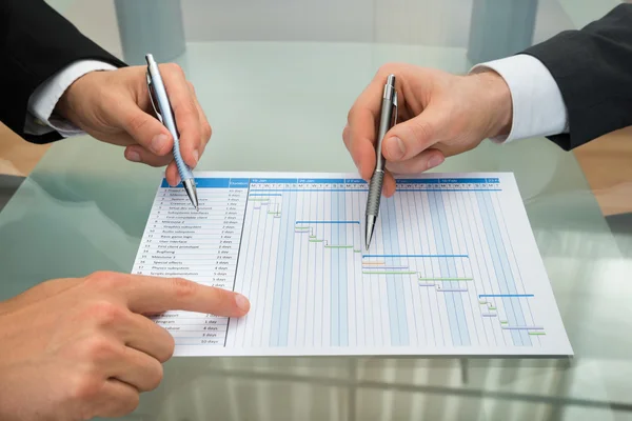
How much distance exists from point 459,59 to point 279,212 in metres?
0.43

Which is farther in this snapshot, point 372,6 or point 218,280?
point 372,6

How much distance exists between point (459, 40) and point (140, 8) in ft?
1.73

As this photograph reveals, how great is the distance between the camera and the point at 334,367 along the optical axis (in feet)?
1.79

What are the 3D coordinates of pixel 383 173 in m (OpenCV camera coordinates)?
(0.07, -0.04, 0.64)

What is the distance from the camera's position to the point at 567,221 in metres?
0.70

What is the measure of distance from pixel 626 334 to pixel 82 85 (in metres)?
0.64

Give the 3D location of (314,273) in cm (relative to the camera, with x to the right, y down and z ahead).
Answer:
(0, 6, 60)

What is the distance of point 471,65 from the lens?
921 millimetres

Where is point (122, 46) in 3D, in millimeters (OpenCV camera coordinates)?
(-308, -261, 979)

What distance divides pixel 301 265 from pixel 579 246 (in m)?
0.31

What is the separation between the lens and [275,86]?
890mm

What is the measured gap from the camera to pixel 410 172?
686 millimetres

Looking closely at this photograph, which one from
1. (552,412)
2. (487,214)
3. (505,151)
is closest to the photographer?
(552,412)

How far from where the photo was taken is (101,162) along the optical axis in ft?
2.60

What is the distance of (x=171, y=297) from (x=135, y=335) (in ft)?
0.15

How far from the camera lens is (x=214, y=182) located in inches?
27.5

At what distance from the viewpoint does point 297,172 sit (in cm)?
72

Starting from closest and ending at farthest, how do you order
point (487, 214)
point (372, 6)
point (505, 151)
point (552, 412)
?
point (552, 412)
point (487, 214)
point (505, 151)
point (372, 6)

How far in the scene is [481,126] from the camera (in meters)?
0.69

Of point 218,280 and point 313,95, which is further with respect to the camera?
point 313,95

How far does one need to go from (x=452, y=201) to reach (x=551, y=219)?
0.40 feet
